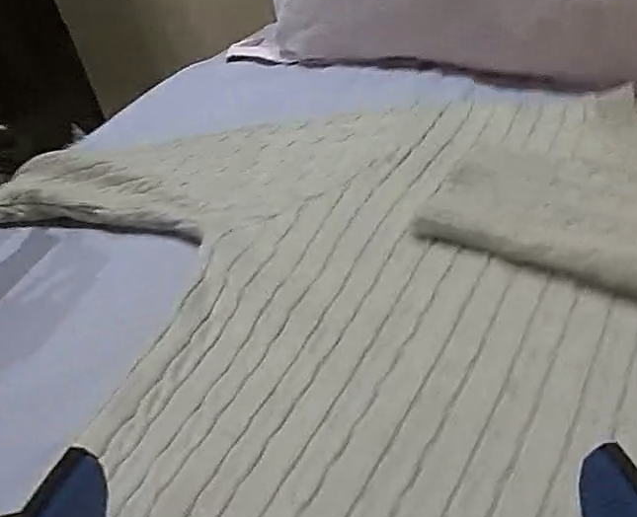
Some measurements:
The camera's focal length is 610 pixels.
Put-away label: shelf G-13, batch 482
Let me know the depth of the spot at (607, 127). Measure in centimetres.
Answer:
34.7 cm
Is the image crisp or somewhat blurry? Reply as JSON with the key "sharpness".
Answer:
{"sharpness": "somewhat blurry"}
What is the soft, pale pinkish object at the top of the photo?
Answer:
It is a pillow.
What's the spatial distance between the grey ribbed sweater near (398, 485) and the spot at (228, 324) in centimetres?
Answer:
12.5 cm
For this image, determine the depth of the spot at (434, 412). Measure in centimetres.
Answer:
22.6 cm
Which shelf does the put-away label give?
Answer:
The label gives shelf G-13.
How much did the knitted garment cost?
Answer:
Can't tell from the photo.
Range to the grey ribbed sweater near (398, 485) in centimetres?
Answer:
20.5 cm
